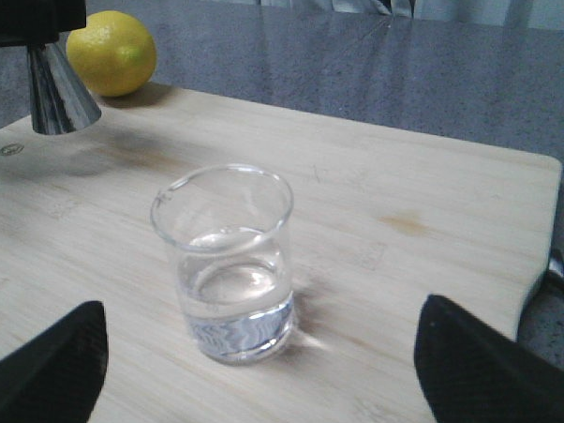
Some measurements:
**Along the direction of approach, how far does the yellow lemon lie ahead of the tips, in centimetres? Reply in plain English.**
Moving straight along its axis, the tool tip reaches the level of the yellow lemon after 26.5 cm.

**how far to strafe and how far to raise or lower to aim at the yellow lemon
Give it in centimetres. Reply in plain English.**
You point straight at the yellow lemon after moving 11.4 cm left and 5.6 cm up.

